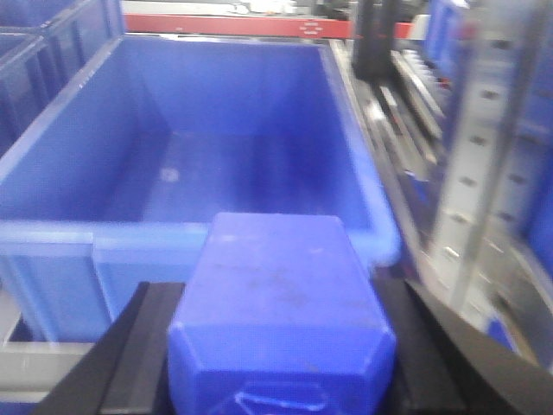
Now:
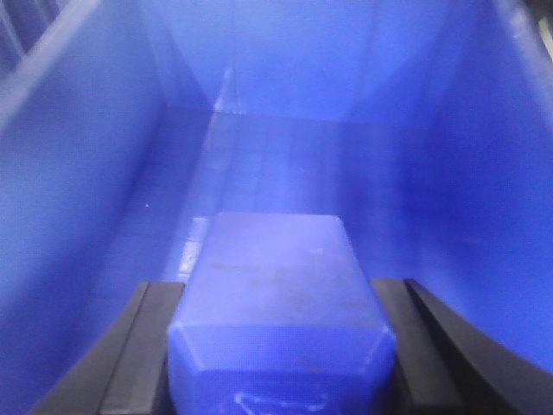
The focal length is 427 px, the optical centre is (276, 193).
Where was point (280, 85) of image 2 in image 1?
[214, 112]
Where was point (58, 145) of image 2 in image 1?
[81, 126]
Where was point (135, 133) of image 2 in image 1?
[120, 139]
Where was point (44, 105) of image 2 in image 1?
[75, 101]
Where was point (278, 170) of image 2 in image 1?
[215, 161]
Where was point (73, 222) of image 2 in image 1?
[87, 174]
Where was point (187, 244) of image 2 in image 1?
[156, 199]
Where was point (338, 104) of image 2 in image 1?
[253, 123]
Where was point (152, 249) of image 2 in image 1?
[133, 203]
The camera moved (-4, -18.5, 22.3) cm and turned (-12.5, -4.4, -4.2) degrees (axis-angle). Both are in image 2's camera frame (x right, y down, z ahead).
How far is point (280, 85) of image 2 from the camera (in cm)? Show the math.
In image 1: (214, 112)
Lens distortion: small
With the camera's turn undone = (214, 112) rotated by (12.5, 4.4, 4.2) degrees = (254, 7)
Shift in y = 7 - 85 = -78 px
Pixels from centre = 7 - 193 = -186 px
Depth = (focal length * move down - pixels from centre * move ahead) / shift = (427 * (-18.5) - (-186) * 22.3) / (-78) = (-7899.5 - (-4147.8)) / (-78) = -3751.7 / (-78) = 48.1 cm
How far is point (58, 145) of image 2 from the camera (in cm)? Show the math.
In image 1: (81, 126)
Lens distortion: small
With the camera's turn undone = (81, 126) rotated by (12.5, 4.4, 4.2) degrees = (118, 16)
Shift in y = 16 - 145 = -129 px
Pixels from centre = 16 - 193 = -177 px
Depth = (focal length * move down - pixels from centre * move ahead) / shift = (427 * (-18.5) - (-177) * 22.3) / (-129) = (-7899.5 - (-3947.1)) / (-129) = -3952.4 / (-129) = 30.6 cm
